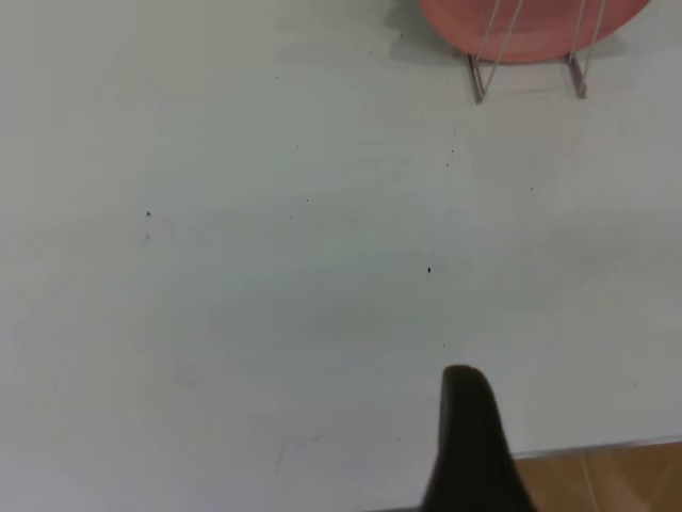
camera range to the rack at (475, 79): 0.544 m
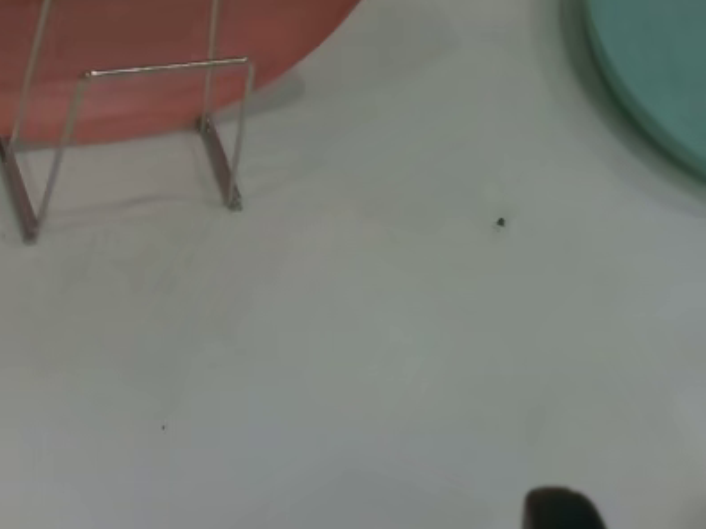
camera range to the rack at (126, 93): 0.449 m
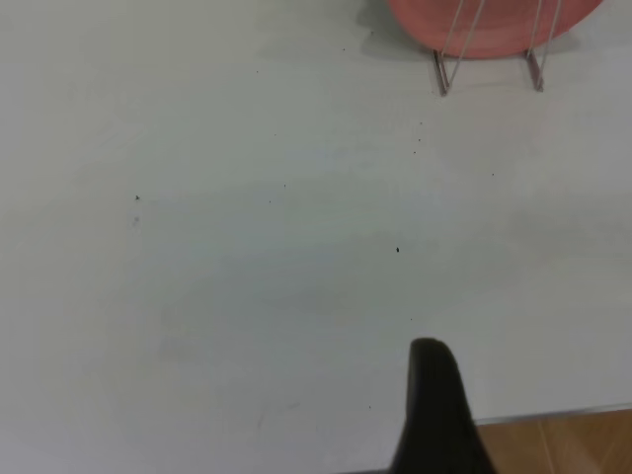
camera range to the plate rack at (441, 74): 0.544 m
